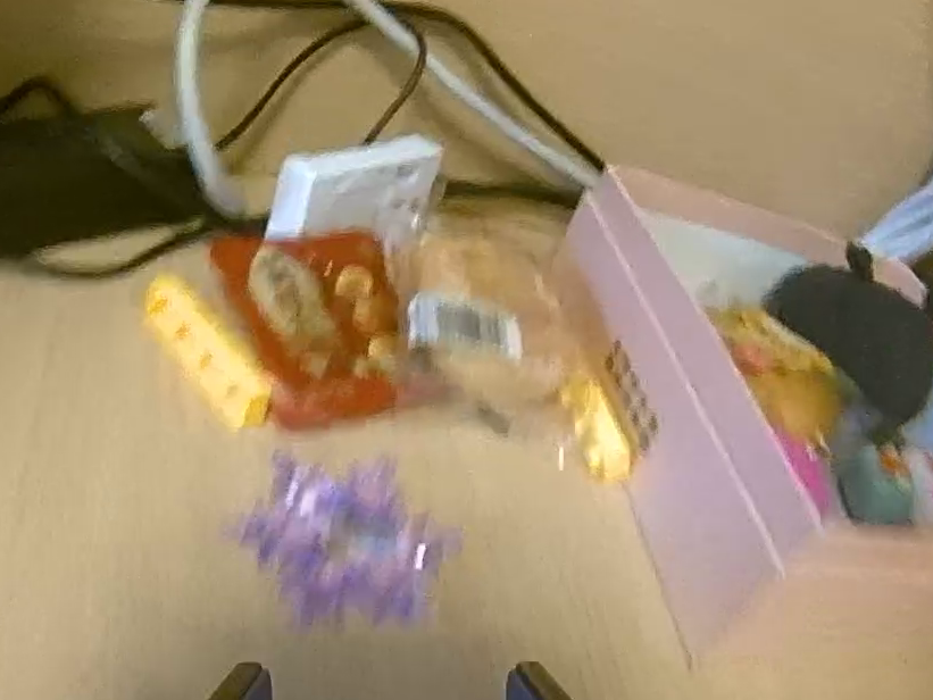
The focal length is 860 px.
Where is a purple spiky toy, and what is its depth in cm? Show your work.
Location: (342, 538)
Edge pixels: (235, 533), (450, 553)
Apparent size = sqrt((450 - 235)^2 + (553 - 533)^2) = 216 px
Physical size: about 6.2 cm
Depth = focal length * physical size / apparent size = 860 * 6.2 / 216 = 24.7 cm
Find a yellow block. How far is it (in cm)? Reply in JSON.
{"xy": [210, 350], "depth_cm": 26.2}
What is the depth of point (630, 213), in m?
0.301
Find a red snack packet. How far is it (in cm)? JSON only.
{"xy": [315, 317], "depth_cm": 27.3}
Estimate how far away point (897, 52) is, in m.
0.336
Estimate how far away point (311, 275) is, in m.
0.282
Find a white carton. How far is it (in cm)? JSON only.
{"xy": [353, 185], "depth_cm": 30.1}
